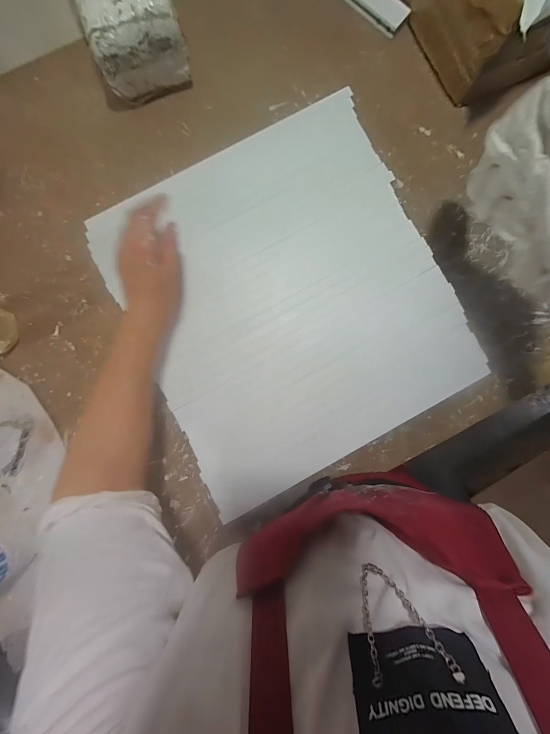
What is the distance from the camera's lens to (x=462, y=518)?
247 mm

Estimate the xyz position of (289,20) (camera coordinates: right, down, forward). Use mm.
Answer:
(24, -577, 472)

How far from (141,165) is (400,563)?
603 mm

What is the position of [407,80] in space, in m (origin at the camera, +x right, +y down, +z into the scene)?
(0.217, -0.467, 0.461)

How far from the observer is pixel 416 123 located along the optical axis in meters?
0.46

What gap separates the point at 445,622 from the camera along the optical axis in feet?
0.58

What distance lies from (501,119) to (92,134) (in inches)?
21.48

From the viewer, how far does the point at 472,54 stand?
16.15 inches

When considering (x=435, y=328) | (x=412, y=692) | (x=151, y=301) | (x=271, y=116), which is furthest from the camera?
(x=271, y=116)

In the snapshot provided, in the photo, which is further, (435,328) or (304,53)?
(304,53)

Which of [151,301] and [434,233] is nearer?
[151,301]

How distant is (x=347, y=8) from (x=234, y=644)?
84.0 centimetres

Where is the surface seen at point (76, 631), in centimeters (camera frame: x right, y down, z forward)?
(-12.4, 16.5, 17.7)

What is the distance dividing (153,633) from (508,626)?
0.705 ft

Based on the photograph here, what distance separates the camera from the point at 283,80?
45.8cm

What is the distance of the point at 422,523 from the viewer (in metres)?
0.24

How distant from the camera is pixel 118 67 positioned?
14.95 inches

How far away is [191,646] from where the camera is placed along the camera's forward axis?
0.18 metres

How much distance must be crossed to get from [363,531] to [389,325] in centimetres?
27.3

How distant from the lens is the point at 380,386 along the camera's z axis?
1.318ft

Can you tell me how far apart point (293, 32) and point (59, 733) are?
0.82m

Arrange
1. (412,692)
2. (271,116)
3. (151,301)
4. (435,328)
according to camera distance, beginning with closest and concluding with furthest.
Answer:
(412,692)
(151,301)
(435,328)
(271,116)

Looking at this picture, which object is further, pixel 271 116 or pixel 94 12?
pixel 271 116
